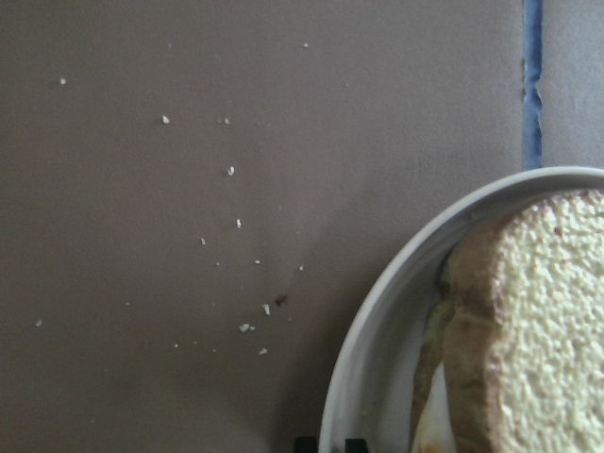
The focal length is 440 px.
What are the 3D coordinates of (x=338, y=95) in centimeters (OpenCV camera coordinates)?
(1.4, -5.2, 17.1)

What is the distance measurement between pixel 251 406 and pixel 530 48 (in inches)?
7.45

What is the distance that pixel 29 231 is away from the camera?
0.145m

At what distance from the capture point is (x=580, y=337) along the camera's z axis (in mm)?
123

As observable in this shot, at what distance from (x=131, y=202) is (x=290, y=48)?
0.082 m

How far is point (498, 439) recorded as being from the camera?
114 mm

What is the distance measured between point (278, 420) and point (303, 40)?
5.67 inches

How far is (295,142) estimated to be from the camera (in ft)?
0.546

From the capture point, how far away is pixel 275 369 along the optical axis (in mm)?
164

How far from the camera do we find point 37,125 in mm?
146

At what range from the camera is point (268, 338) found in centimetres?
16.3

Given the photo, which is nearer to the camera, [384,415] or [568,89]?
[384,415]

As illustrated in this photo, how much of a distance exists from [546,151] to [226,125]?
5.50 inches

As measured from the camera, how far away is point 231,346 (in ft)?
0.526

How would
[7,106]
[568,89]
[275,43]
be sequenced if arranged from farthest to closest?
[568,89]
[275,43]
[7,106]

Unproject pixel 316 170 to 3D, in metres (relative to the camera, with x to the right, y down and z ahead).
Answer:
(0.005, -0.023, 0.168)

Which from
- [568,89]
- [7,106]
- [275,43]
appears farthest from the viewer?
[568,89]

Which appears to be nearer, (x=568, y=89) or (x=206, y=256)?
(x=206, y=256)

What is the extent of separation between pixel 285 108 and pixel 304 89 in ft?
0.035

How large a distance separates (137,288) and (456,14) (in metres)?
0.167

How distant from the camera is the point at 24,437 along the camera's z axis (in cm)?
14.5

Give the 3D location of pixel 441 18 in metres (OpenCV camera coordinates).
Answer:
(0.057, -0.087, 0.181)
